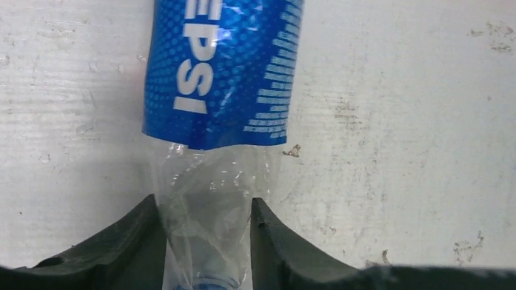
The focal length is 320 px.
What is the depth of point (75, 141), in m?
0.142
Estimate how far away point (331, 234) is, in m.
0.185
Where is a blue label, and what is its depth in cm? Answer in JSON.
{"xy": [225, 33], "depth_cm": 10.6}
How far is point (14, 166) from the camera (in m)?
0.137
